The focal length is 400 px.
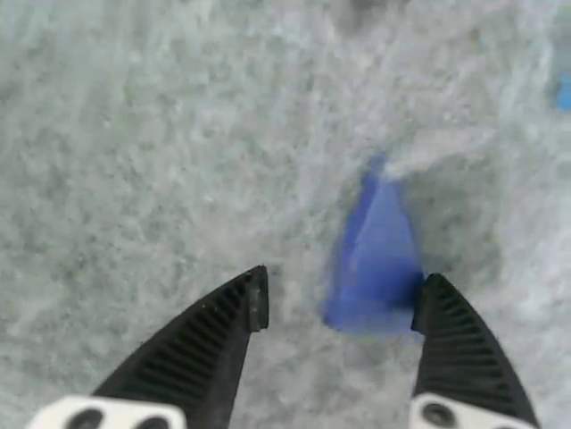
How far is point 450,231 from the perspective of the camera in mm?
121

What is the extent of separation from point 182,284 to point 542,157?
0.112m

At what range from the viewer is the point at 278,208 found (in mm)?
117

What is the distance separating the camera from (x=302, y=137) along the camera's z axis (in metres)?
0.107

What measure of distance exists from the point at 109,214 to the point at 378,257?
0.079 m

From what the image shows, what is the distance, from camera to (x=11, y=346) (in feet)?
0.464

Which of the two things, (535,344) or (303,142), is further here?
(535,344)

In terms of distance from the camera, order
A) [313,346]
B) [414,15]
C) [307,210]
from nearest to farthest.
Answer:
[414,15]
[307,210]
[313,346]

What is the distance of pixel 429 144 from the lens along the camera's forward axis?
0.355 feet

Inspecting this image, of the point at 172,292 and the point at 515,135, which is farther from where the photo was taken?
the point at 172,292

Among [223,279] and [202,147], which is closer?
[202,147]

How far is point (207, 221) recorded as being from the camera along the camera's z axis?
11.8 cm

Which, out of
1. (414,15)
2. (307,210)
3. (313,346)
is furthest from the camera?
(313,346)

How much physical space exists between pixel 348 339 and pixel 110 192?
0.090 meters

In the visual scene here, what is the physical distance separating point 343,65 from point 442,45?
24 millimetres

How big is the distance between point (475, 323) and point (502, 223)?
37 mm

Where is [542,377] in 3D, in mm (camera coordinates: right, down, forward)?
(93, 61, 150)

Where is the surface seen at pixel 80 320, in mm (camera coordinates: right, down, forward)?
(-72, 35, 136)

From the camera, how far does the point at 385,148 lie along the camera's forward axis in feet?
0.357

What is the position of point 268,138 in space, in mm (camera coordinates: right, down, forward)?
(-7, -20, 107)

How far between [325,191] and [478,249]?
2.03 inches

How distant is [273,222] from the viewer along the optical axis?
0.119 m

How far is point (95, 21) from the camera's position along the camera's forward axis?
0.094 metres
